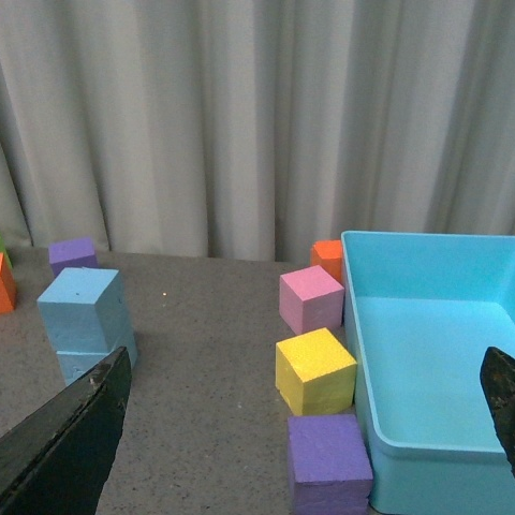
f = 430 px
For the fingers to line up with the smooth blue block near [84, 310], the hand should shift 172 mm left.
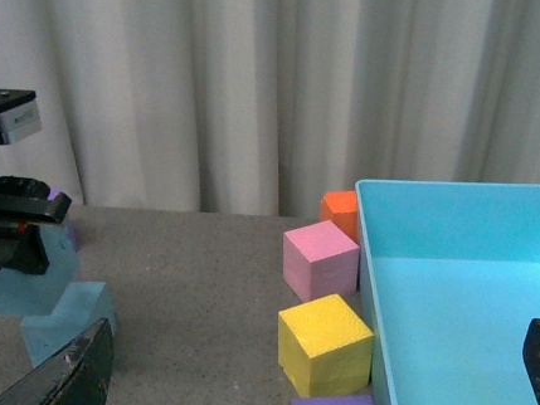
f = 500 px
For the fingers to line up with the smooth blue block near [86, 302], the hand should shift 166 mm left.
